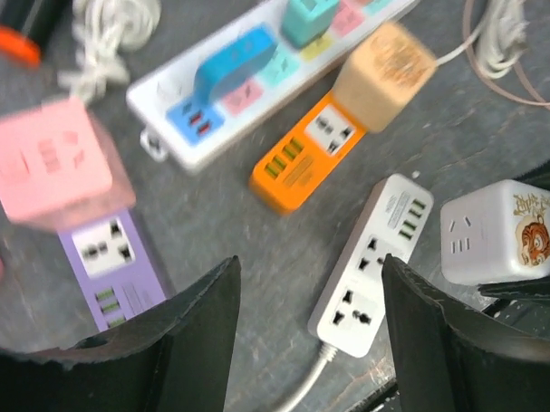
For alignment with the purple socket block at (123, 292), what lateral step should the arm take?
Left by 13.7 centimeters
Project the fingertip-to-tan cube at (390, 65) vector onto the approach axis: how long is it?
19.5 centimeters
How much farther forward along the tool axis is the purple socket block at (123, 292) than the fingertips?
5.8 centimeters
Is the white socket block at (507, 240) at a distance of less than 30 centimeters from the tips of the gripper fingers?
Yes
How far forward, along the gripper's axis, is the pink cube at (48, 151) from the tips of the jaws?
9.4 centimeters
How far must I translate sideways so my jaws align with the pink cube at (48, 151)?
Left by 15.4 centimeters
